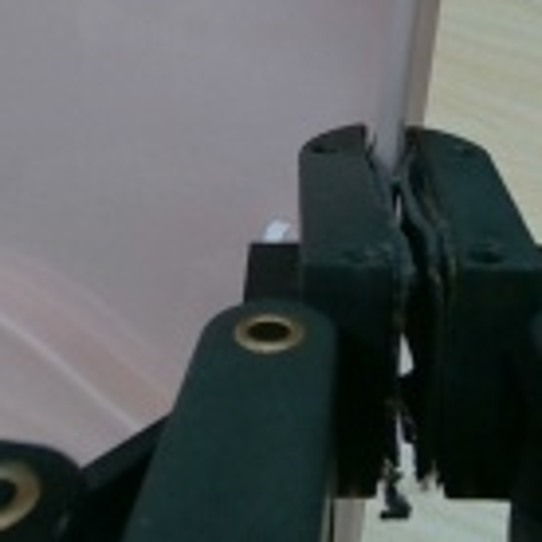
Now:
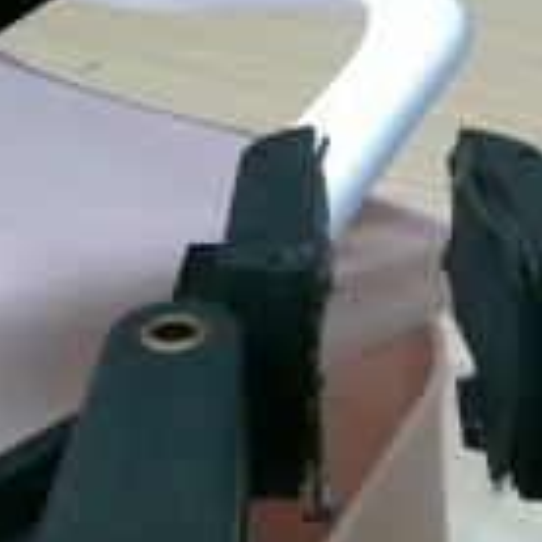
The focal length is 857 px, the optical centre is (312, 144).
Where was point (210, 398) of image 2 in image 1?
on the gripper
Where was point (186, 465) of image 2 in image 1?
on the gripper
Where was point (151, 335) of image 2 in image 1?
on the gripper
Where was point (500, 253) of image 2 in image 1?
on the gripper
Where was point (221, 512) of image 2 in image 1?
on the gripper
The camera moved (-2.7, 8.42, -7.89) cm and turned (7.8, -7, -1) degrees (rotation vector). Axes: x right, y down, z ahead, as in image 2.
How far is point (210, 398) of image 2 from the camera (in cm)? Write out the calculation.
Same point in image 1: it moves with the camera, so can't triangulate
Estimated depth ≈ 6.1 cm
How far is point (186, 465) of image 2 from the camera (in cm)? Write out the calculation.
Same point in image 1: it moves with the camera, so can't triangulate
Estimated depth ≈ 5.4 cm
